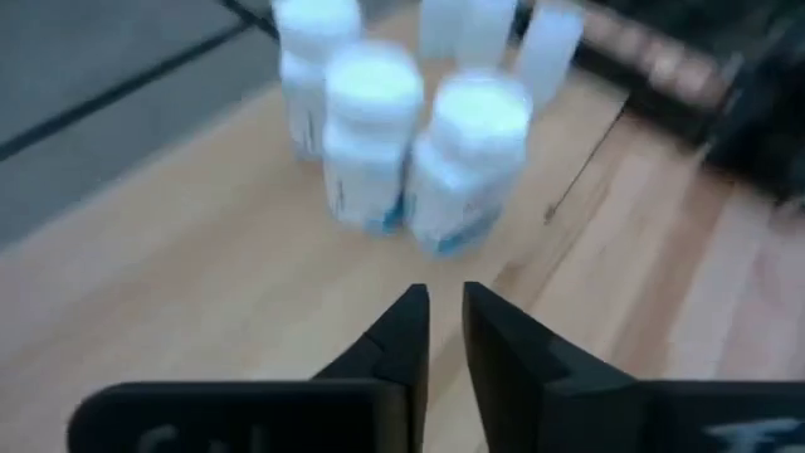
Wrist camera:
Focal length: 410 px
1. Is the small bottle near (555, 30)'s pixel column index in the image higher than the white bottle near (375, 87)'s?
a. no
b. yes
b
2. If the small bottle near (555, 30) is struck on the side facing toward the white bottle near (375, 87), which way does it get knocked from the camera's view, left or right?
a. right
b. left
a
3. Suppose a radar at the camera lens pinged once. Would the echo off the small bottle near (555, 30) arrive after the echo off the white bottle near (375, 87)?
a. no
b. yes
b
4. A list sorted from nearest to farthest from the camera puts the small bottle near (555, 30) before the white bottle near (375, 87). Is that order correct or wrong?
a. wrong
b. correct
a
